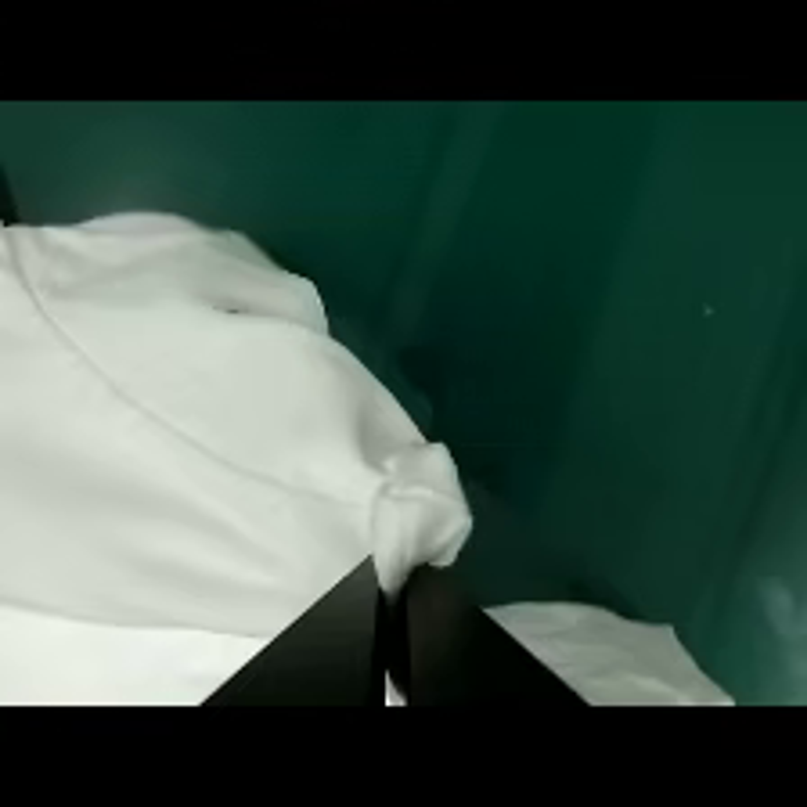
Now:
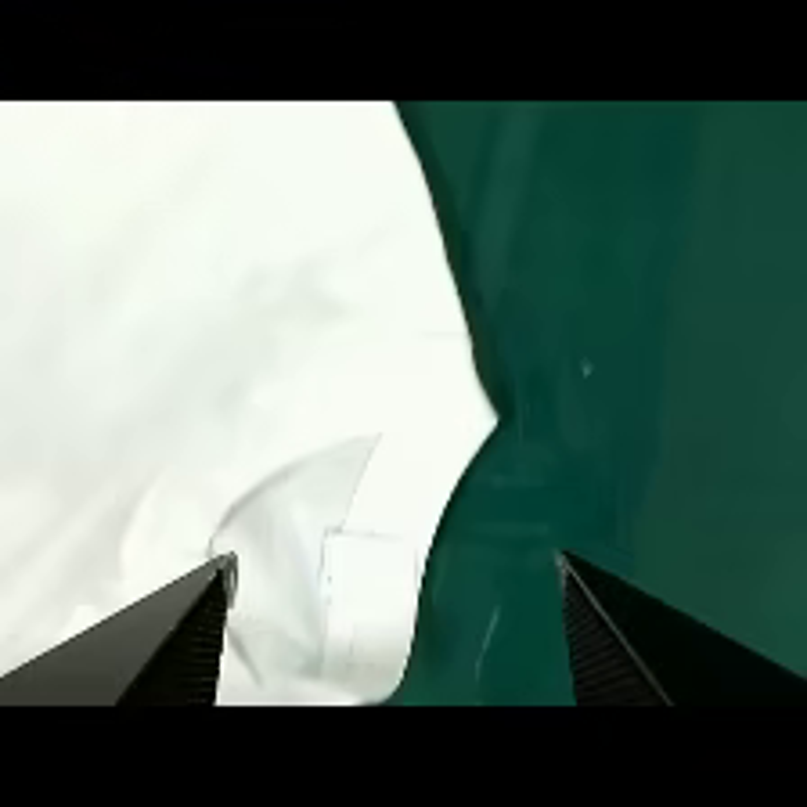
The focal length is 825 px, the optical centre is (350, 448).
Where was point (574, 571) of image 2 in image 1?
on the gripper
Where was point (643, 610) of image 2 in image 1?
on the gripper
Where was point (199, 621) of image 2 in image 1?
on the gripper
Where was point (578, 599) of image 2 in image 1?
on the gripper
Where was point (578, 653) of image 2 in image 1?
on the gripper
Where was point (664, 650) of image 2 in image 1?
on the gripper
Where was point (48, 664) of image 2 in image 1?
on the gripper
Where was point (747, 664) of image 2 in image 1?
on the gripper
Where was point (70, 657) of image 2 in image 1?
on the gripper
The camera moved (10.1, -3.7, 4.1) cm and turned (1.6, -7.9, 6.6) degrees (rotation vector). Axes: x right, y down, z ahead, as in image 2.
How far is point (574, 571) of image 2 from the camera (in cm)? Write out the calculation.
In image 1: it moves with the camera, so can't triangulate
Depth by eye ≈ 15.4 cm
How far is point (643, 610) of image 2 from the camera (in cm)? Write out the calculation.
In image 1: it moves with the camera, so can't triangulate
Depth by eye ≈ 13.3 cm
